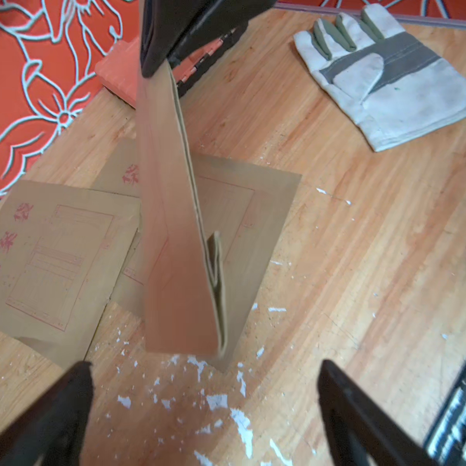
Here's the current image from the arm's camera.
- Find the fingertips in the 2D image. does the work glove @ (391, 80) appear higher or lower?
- Higher
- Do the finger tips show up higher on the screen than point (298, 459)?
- Yes
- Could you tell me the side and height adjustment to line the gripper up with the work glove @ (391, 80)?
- Right by 25.2 centimeters, up by 9.2 centimeters
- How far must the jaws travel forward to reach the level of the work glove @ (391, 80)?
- 33.1 centimeters
